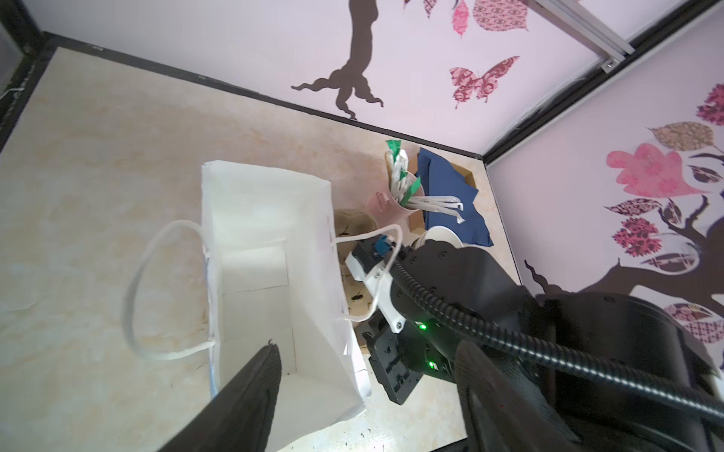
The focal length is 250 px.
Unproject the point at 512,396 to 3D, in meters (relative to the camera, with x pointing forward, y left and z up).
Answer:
(0.068, -0.040, -0.045)

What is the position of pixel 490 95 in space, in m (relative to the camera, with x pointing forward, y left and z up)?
(0.760, -0.376, 0.340)

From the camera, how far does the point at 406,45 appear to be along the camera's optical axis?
0.594m

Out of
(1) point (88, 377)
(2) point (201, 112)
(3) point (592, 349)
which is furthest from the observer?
(2) point (201, 112)

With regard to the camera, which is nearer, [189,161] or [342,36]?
[189,161]

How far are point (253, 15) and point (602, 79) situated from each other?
2.894 ft

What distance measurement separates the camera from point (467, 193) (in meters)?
0.732

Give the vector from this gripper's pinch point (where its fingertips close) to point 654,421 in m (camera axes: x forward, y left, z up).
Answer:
(0.023, -0.135, -0.040)

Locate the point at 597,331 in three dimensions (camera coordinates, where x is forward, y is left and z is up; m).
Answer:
(0.152, -0.140, -0.065)

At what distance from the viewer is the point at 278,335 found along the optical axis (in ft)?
1.434

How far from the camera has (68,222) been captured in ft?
1.225

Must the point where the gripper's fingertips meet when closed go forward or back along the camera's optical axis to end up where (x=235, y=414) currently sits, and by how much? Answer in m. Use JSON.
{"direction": "back", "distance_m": 0.029}

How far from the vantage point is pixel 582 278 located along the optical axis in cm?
70.3

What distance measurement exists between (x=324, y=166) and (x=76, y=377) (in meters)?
0.506

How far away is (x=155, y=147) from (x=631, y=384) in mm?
645

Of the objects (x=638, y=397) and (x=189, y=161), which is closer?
(x=638, y=397)

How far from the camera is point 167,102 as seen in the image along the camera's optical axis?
50.4 cm

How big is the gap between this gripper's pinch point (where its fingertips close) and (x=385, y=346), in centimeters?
16.3

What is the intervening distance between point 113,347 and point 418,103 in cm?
80.2

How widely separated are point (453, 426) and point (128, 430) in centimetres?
53.9

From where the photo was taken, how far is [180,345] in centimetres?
37.8

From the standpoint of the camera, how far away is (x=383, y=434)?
1.484ft

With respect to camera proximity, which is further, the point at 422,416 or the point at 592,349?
the point at 422,416

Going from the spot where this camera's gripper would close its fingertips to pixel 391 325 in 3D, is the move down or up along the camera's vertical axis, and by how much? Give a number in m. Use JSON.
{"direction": "down", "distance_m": 0.048}

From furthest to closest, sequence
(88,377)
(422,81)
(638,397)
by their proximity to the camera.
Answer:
1. (422,81)
2. (88,377)
3. (638,397)

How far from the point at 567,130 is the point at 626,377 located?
867 millimetres

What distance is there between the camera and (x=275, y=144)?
58.0cm
